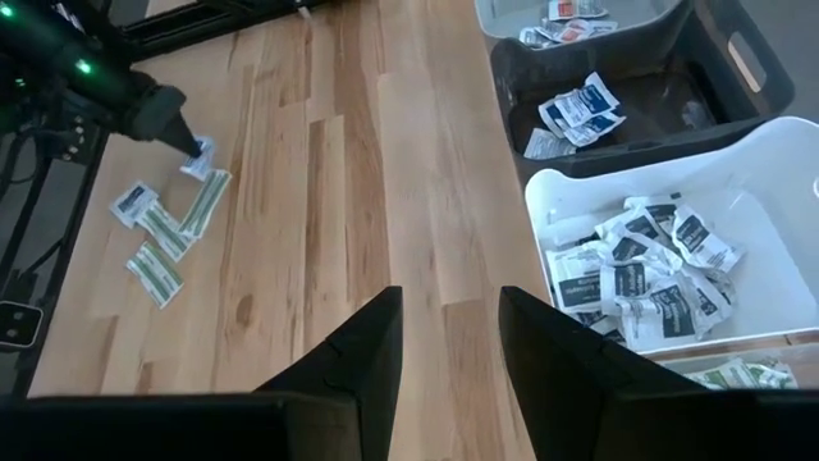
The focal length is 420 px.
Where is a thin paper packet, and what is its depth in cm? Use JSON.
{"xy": [160, 279], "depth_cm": 45.1}
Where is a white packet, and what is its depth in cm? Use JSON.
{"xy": [707, 250], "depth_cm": 30.9}
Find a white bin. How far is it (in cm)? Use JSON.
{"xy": [749, 183], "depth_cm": 32.4}
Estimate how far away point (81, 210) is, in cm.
53.2
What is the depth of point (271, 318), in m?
0.40
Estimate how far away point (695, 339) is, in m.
0.28
